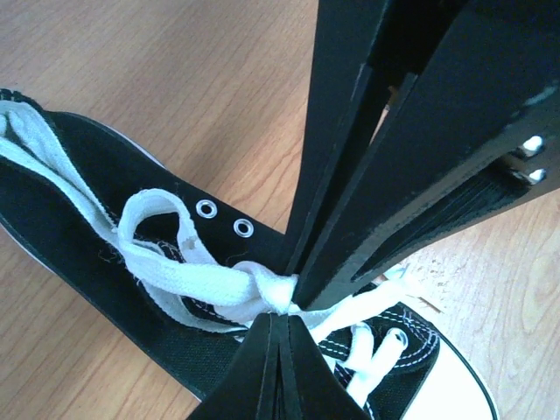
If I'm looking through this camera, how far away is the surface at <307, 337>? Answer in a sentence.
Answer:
The surface at <307, 337> sits about 7.7 centimeters away.
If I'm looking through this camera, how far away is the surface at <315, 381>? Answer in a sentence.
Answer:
The surface at <315, 381> sits about 5.9 centimeters away.
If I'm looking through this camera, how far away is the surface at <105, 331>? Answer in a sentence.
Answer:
The surface at <105, 331> sits about 15.6 centimeters away.
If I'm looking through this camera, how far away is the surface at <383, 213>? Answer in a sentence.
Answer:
The surface at <383, 213> sits about 6.7 centimeters away.
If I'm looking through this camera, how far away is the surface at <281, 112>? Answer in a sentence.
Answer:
The surface at <281, 112> sits about 20.0 centimeters away.
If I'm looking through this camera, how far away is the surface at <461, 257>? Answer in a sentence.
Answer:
The surface at <461, 257> sits about 20.8 centimeters away.
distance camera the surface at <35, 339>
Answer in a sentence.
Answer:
Its depth is about 14.9 centimeters.
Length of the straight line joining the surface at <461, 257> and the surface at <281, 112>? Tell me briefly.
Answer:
~14.1 centimeters
